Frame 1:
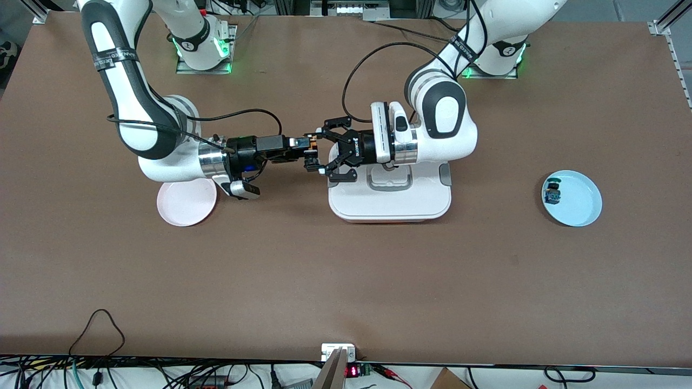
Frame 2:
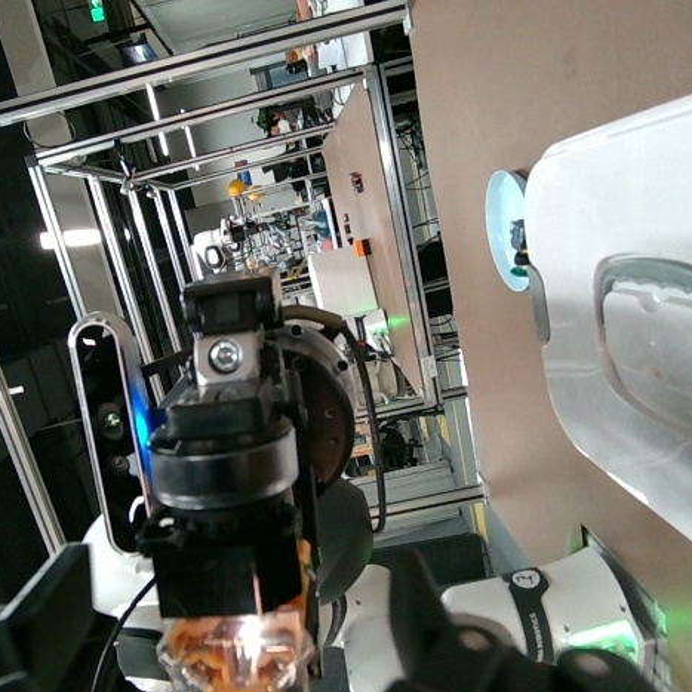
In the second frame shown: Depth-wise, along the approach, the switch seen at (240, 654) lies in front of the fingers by two centimetres.
